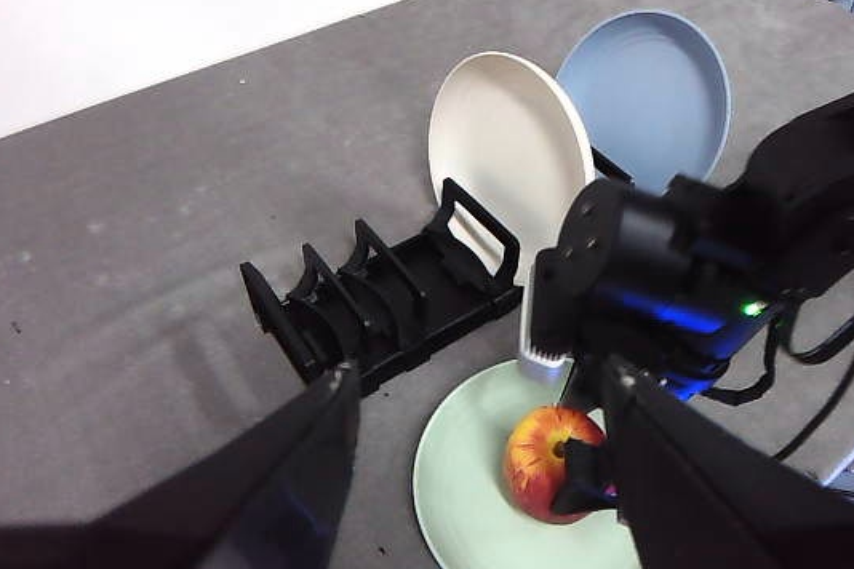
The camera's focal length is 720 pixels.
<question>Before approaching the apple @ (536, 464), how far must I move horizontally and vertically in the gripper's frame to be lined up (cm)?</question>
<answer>3.4 cm right, 23.2 cm down</answer>
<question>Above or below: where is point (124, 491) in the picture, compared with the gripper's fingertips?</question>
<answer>below</answer>
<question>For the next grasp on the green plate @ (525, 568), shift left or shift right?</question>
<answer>right</answer>
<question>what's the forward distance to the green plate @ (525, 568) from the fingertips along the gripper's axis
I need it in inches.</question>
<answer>10.8 in</answer>
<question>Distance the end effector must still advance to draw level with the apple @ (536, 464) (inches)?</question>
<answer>11.2 in</answer>
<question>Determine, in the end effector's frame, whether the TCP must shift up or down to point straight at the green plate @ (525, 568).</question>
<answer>down</answer>
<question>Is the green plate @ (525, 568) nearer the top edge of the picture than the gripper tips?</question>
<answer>no</answer>
